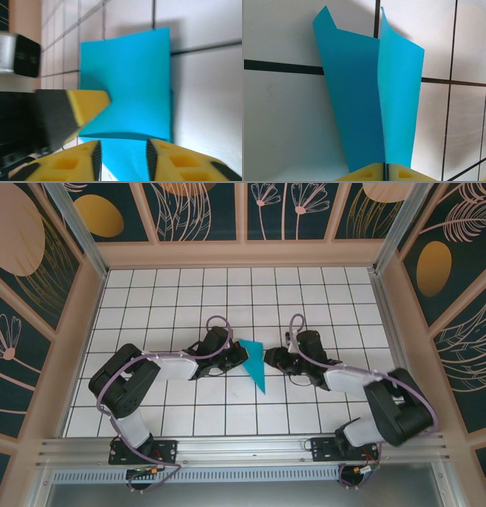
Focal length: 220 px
### The paper plane at 368,104 closer than 0.7 inches to the fingertips?
Nope

